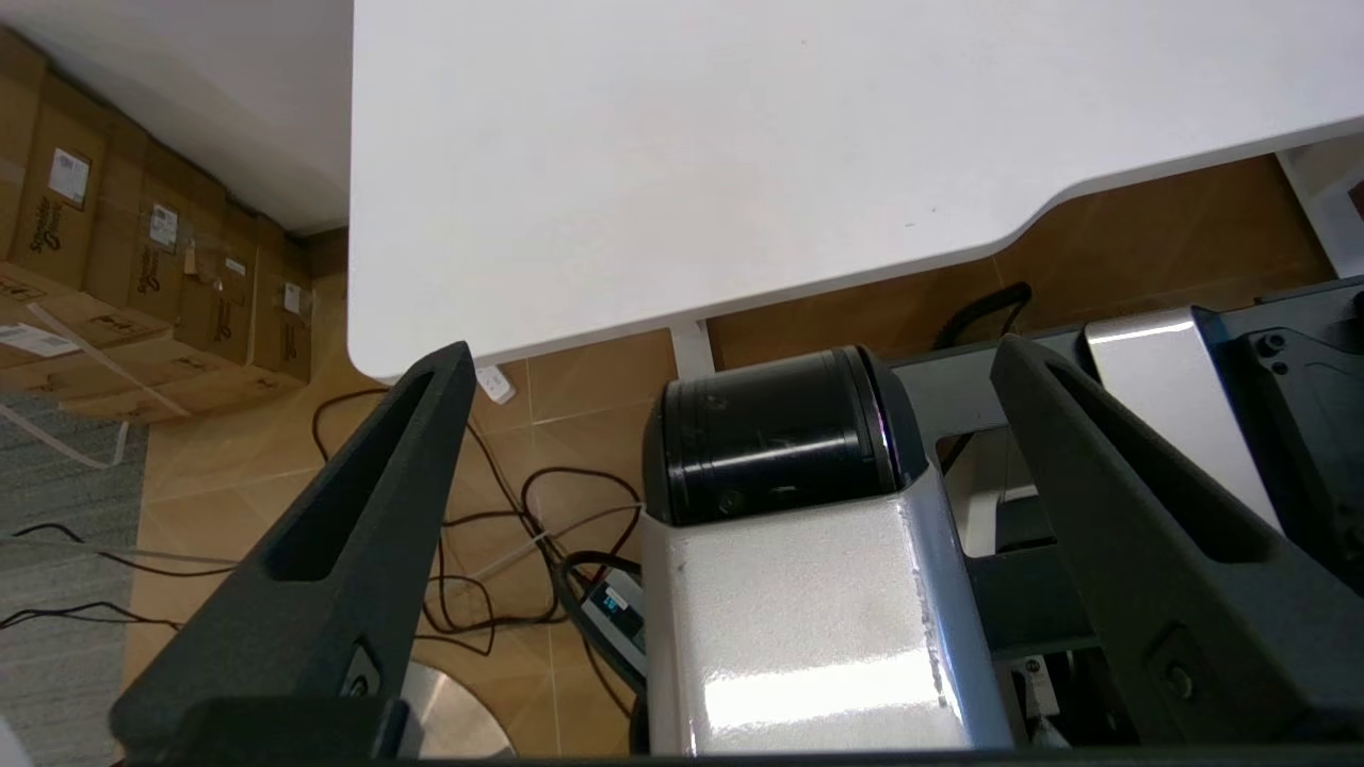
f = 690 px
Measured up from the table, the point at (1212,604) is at 27.5 cm.
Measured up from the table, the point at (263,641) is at 29.9 cm.
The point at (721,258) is 0.0 cm above the table.
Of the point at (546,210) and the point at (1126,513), the point at (546,210) is lower.
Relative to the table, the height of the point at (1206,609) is 27.4 cm.
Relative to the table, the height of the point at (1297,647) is 28.0 cm.
